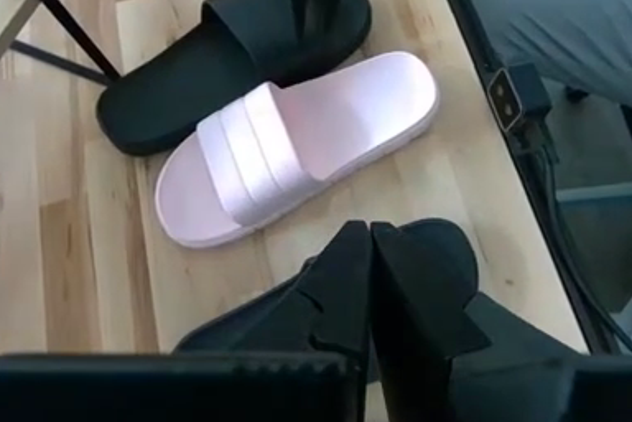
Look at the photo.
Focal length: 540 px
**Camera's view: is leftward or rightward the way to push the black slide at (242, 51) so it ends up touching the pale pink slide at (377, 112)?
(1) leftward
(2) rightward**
(2) rightward

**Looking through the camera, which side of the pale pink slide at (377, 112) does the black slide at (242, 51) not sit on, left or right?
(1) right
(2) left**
(1) right

